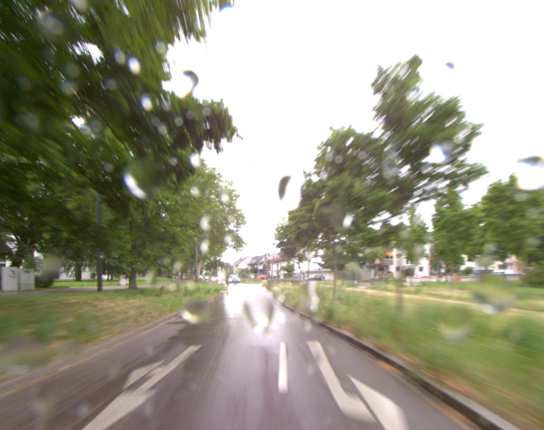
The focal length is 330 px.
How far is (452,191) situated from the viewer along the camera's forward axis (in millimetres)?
7329

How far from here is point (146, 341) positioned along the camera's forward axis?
8499mm

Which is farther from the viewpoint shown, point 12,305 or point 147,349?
point 12,305

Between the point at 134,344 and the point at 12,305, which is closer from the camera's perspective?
the point at 134,344

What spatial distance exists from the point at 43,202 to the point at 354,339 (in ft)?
36.5

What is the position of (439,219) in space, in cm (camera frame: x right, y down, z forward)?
(1133, 46, 2276)

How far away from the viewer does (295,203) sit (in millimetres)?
13712

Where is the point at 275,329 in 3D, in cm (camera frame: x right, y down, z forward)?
(11, 350, 962)

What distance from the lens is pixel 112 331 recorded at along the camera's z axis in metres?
8.94

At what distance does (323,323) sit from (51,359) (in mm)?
6849

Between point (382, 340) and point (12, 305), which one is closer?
point (382, 340)

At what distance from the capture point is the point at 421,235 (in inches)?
1057

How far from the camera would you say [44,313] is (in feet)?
32.6

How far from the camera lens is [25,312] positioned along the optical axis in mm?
9607

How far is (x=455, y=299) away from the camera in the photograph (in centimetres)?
1865

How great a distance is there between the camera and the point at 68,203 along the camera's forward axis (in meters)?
20.6

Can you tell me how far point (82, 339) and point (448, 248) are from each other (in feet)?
72.1

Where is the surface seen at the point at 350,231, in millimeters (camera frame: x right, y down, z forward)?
(3273, 766, 13953)

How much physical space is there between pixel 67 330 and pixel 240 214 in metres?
47.0

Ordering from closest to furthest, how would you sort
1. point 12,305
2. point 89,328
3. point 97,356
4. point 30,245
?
1. point 97,356
2. point 89,328
3. point 12,305
4. point 30,245

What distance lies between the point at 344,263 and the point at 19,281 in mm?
53427

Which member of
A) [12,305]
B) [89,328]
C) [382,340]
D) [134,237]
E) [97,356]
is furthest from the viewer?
[134,237]

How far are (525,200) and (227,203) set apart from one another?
40895 millimetres
